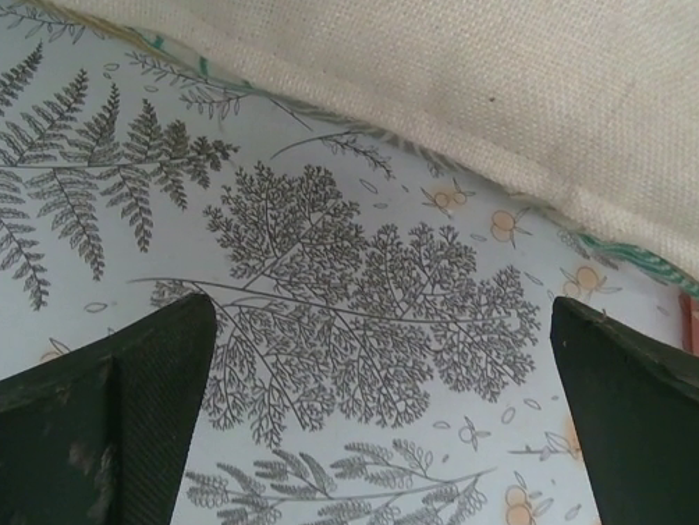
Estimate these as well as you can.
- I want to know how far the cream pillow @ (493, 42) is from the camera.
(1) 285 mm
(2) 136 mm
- 2
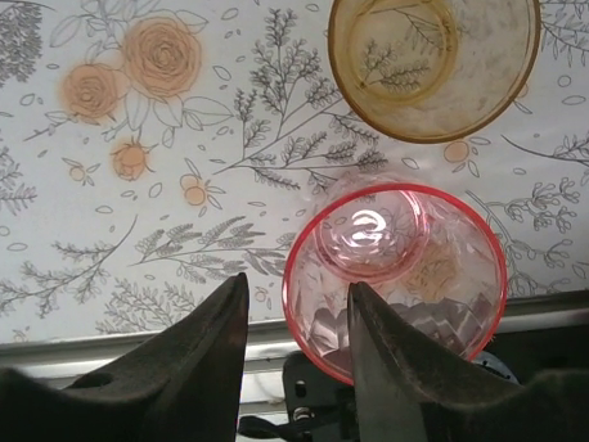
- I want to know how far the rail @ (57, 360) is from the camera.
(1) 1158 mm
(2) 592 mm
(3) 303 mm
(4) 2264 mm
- 3
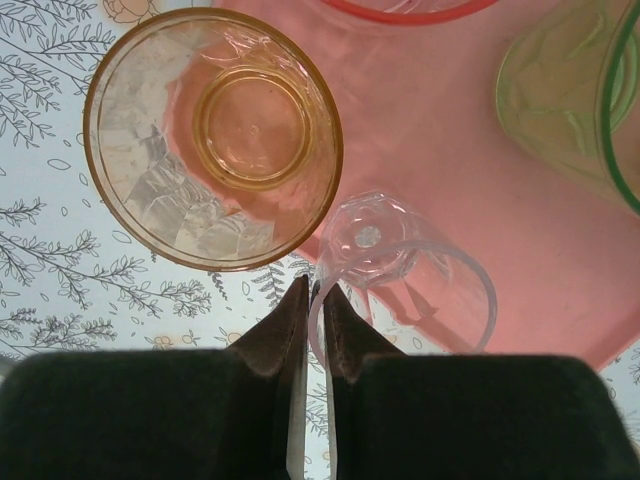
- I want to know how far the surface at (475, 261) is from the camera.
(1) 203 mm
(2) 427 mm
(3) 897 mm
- 1
